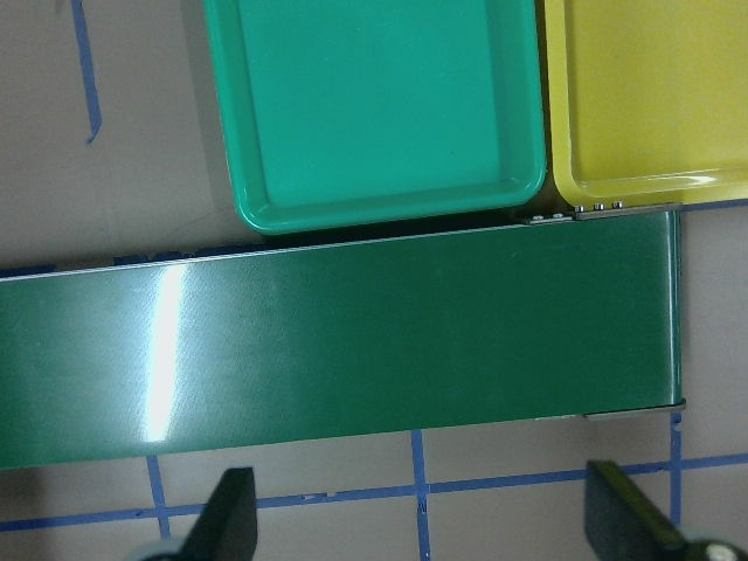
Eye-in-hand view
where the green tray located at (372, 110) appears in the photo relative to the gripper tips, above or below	above
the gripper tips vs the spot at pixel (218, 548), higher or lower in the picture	higher
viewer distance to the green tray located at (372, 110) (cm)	45.1
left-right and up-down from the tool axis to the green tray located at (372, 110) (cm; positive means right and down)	-1.6, -16.6
